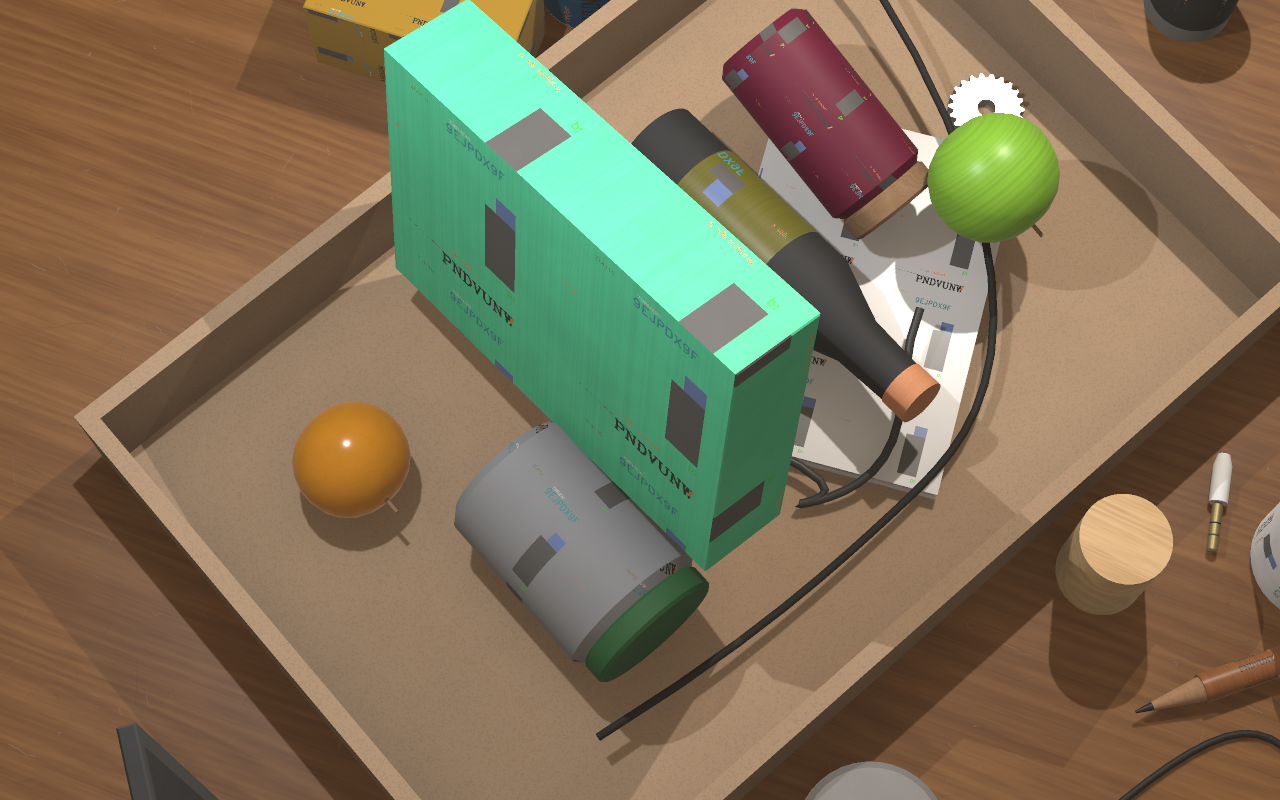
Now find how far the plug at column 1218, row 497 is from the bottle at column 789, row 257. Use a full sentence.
The Euclidean distance from the bottle at column 789, row 257 to the plug at column 1218, row 497 measures 1.0 feet.
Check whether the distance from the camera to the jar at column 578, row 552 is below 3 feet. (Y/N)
N
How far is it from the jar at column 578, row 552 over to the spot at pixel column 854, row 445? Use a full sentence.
The distance separating the jar at column 578, row 552 and the spot at pixel column 854, row 445 is roughly 0.6 feet.
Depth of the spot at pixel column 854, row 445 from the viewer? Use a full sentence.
Relative to the camera, the spot at pixel column 854, row 445 sits at a depth of 4.5 feet.
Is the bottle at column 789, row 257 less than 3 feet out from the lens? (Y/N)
N
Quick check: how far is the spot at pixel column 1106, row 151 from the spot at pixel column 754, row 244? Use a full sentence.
The straight-line distance between the spot at pixel column 1106, row 151 and the spot at pixel column 754, row 244 is 0.8 feet.
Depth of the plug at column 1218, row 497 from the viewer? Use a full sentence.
Looking through the camera, the plug at column 1218, row 497 is about 4.4 feet away.
